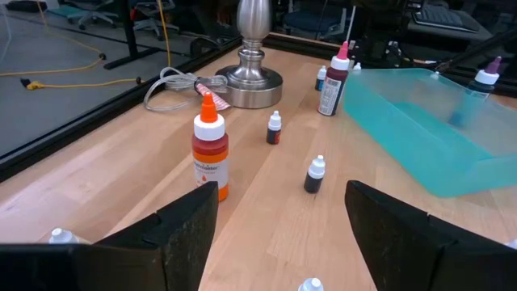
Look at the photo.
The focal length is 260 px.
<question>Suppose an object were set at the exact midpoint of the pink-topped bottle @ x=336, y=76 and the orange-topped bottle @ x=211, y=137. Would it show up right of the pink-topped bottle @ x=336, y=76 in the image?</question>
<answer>no</answer>
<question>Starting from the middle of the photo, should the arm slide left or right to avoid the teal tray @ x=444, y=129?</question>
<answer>left</answer>
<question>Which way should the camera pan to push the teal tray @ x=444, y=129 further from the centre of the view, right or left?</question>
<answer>left</answer>
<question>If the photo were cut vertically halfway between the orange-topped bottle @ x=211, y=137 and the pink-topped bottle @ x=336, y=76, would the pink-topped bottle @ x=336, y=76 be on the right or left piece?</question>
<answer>right</answer>
